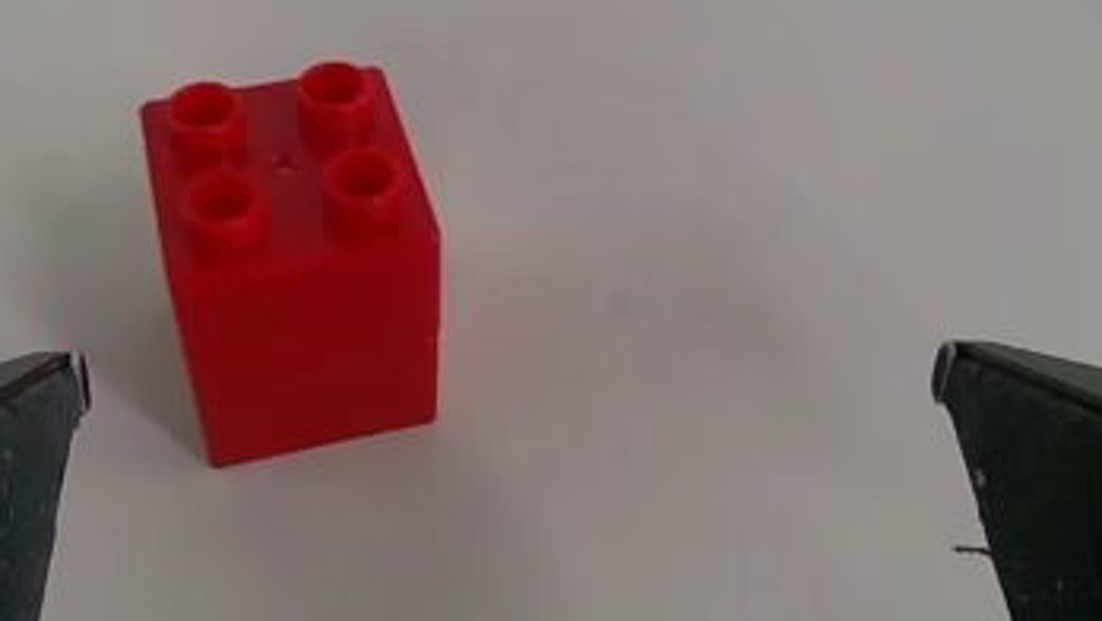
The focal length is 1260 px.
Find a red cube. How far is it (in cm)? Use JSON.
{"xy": [292, 258], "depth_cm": 13.6}
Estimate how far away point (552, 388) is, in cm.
16.6
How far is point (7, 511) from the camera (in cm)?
8.6
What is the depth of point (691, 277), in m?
0.174
